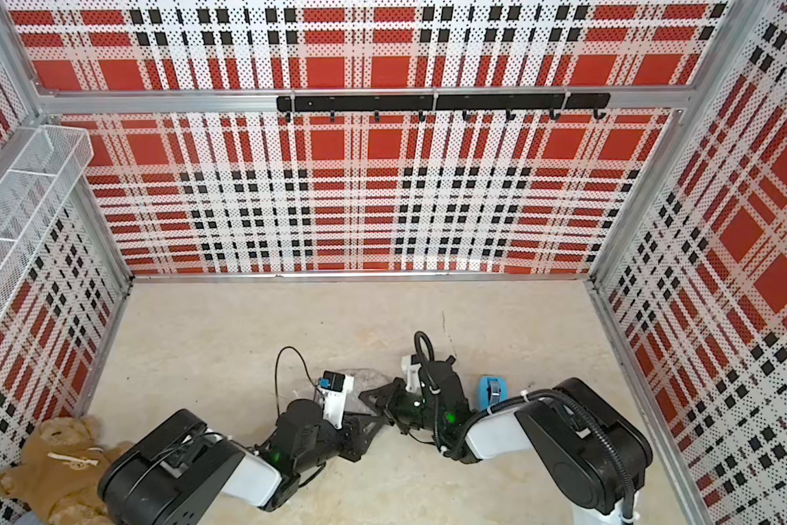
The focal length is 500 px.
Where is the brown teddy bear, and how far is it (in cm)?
(59, 449), 85.1 cm
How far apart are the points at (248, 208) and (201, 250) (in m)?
0.179
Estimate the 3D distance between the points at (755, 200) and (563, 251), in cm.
44.5
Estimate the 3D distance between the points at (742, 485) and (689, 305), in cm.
32.7
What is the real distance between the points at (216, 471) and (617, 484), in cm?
42.0
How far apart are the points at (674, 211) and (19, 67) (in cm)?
124.2
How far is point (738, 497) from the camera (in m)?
0.857
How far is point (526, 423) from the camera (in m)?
0.574
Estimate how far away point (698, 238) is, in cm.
94.0
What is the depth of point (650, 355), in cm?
108.2
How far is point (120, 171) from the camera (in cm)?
104.7
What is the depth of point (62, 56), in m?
0.865
